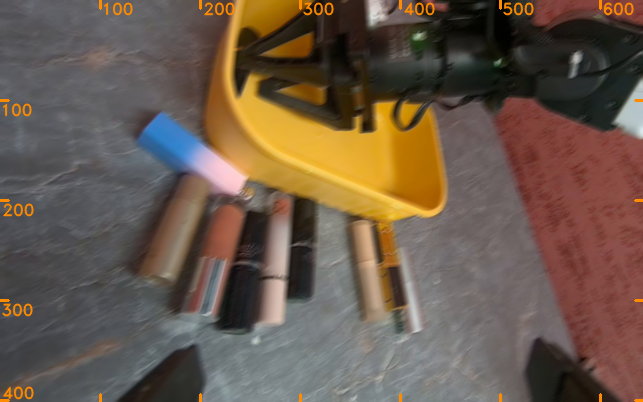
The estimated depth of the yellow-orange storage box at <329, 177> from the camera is 25.5 cm.
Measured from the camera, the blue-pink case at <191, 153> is 24.4 cm away.
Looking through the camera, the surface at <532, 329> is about 52.8 cm away.
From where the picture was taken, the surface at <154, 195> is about 24.2 cm away.
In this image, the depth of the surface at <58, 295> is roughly 19.9 cm.
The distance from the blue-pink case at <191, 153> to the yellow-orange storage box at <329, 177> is 9.5 cm.
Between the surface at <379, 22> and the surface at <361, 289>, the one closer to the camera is the surface at <379, 22>.
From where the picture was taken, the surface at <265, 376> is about 25.1 cm away.
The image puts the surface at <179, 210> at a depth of 23.0 cm.
